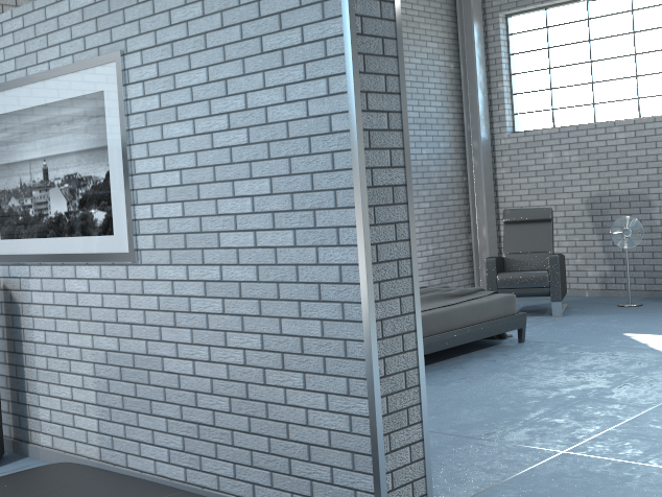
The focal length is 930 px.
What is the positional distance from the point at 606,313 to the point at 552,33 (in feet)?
12.1

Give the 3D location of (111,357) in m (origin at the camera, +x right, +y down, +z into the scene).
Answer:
(-1.10, 0.54, 4.68)

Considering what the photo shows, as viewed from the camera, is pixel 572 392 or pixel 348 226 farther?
pixel 572 392

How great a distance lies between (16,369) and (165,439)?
4.63 feet

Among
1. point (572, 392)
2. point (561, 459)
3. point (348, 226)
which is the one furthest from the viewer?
point (572, 392)

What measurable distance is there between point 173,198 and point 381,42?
1.27 metres

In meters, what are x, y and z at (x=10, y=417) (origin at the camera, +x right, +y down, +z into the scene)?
(-1.85, 0.97, 5.45)

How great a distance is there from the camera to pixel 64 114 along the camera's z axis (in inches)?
188

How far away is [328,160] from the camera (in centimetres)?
354

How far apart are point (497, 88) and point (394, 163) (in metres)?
8.26

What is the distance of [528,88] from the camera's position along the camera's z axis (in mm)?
11381

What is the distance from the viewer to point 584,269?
10.9m

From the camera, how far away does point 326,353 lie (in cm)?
363

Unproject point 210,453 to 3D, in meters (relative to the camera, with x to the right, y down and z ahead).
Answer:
(-0.54, 0.91, 4.18)

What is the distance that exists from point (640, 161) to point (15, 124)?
733cm

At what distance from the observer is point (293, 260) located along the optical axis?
3714mm

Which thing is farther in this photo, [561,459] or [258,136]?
[561,459]

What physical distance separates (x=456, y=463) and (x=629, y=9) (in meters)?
7.45

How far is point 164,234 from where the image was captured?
14.1 feet

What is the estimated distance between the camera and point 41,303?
16.8 ft

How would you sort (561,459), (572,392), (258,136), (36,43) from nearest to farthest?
(258,136)
(561,459)
(36,43)
(572,392)

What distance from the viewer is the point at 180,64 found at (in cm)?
411

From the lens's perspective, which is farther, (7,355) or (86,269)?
(7,355)
